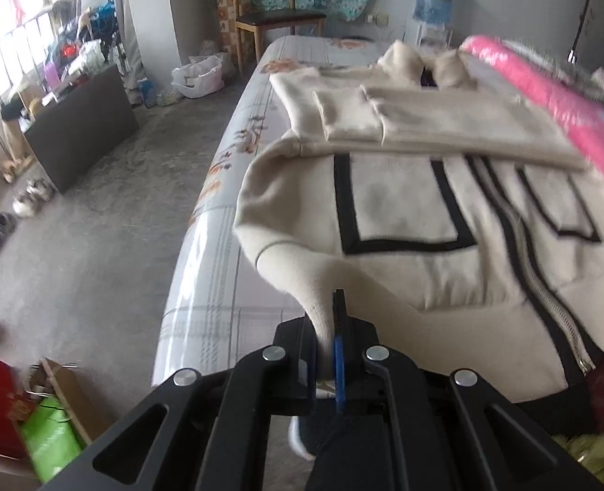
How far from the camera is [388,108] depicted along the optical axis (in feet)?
1.034

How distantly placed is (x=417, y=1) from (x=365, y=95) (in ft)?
6.026

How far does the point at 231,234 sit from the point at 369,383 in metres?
0.192

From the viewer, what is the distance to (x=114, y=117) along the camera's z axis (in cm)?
108.5

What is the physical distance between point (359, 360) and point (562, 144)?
1.642ft

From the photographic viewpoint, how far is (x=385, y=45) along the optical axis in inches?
23.40

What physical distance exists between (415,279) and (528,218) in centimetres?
16.2

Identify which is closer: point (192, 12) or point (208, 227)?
point (208, 227)

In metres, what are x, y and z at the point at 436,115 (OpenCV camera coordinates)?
(0.182, -0.177, 0.329)

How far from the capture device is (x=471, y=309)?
0.604ft

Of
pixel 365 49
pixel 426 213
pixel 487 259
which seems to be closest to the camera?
pixel 487 259

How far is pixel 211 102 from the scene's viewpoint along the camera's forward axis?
4.444 ft

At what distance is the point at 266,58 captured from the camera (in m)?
0.529

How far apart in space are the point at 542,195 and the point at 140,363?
0.907 metres

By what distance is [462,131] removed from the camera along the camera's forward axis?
306 millimetres

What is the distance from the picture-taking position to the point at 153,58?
1.283 m

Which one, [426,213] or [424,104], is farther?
[424,104]

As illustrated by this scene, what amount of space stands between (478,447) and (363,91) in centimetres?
39.6

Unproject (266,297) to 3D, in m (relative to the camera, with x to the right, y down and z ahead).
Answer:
(-0.026, 0.039, 0.209)

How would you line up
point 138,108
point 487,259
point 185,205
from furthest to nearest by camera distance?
point 138,108 → point 185,205 → point 487,259

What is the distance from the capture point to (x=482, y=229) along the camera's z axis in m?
0.222

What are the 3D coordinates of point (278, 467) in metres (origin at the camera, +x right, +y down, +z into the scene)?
(-0.064, 0.494, 0.491)

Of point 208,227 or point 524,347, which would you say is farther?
point 208,227
